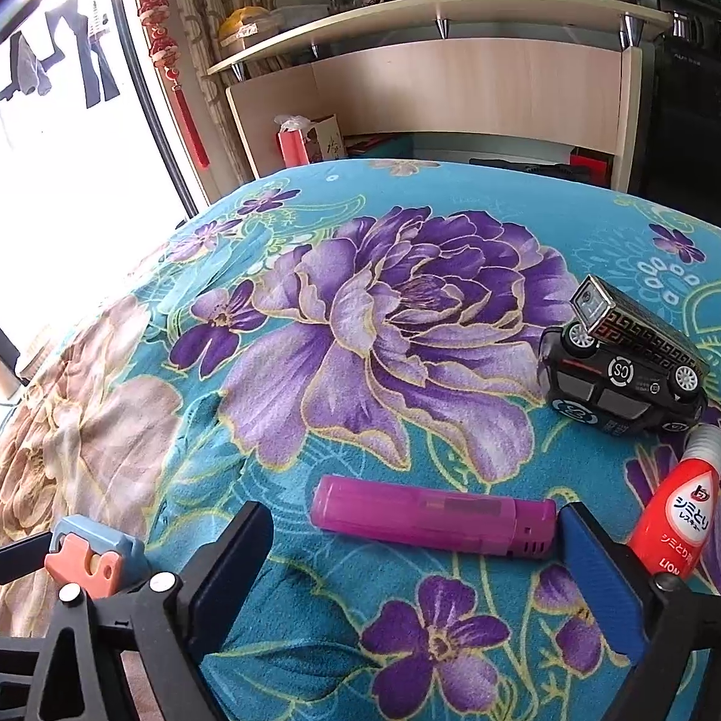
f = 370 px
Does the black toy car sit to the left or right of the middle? right
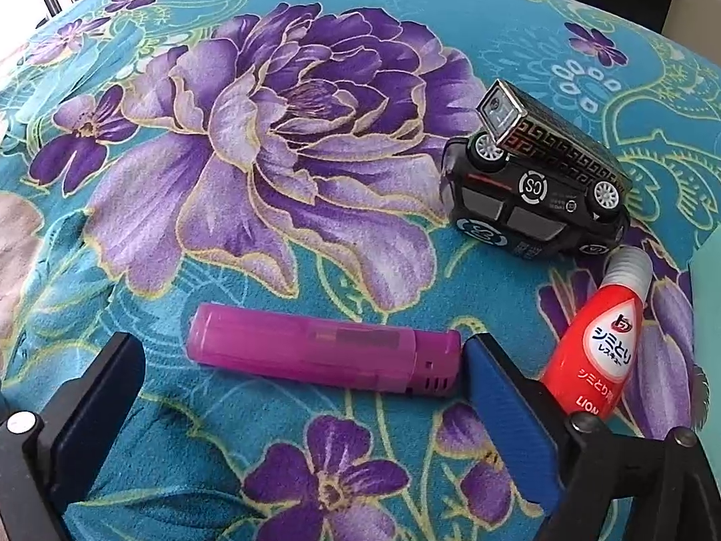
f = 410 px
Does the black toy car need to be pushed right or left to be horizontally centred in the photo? left
